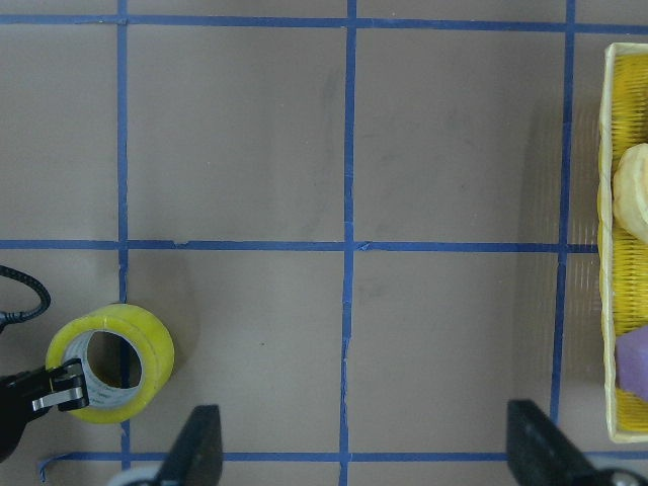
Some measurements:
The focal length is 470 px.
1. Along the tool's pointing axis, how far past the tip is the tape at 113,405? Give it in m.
0.299 m
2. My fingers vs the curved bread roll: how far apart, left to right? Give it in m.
right 0.288 m
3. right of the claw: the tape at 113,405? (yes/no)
no
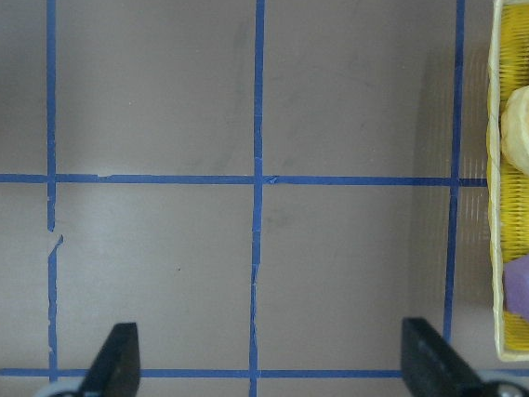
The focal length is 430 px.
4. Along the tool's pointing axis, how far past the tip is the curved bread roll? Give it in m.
0.320 m
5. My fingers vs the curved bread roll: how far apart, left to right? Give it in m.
right 0.290 m
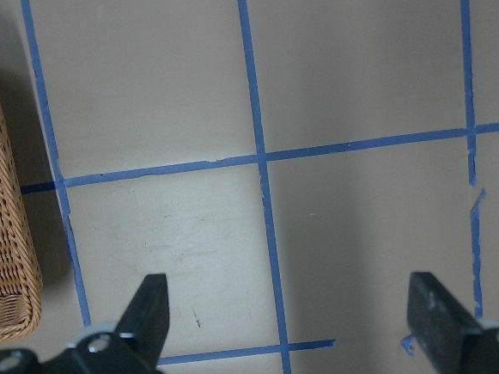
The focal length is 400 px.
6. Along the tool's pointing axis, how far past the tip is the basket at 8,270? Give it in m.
0.280 m
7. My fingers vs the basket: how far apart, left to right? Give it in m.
left 0.309 m
